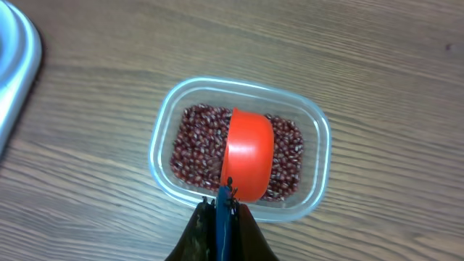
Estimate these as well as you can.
My fingers need to get to the scale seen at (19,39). Left or right, up or down, forward or back, by how much each? Answer in a sentence.

The fingertips will meet the scale after a gripper-frame move of 24 cm to the left, 5 cm up and 21 cm forward.

How far should the end effector advance along its axis to be level with the scoop? Answer in a sentence.

The approach depth from the fingertips to the scoop is about 4 cm.

What's the left-right separation from the fingertips to the scoop? Answer in a sentence.

Taken left-right from the claw, the scoop is located 1 cm to the right.

